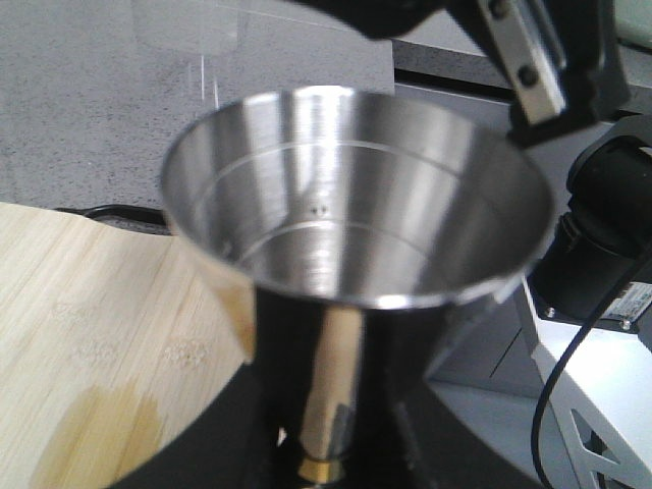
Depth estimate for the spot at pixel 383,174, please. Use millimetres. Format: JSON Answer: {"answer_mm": 109}
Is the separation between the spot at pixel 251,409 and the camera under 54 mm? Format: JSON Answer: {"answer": false}
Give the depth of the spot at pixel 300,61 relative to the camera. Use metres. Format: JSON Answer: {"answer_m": 0.583}
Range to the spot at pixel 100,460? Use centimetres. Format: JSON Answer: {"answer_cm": 20.1}
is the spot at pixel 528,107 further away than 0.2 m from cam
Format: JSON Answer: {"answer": false}
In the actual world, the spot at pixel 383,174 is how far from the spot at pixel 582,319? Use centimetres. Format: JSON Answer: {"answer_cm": 42.1}
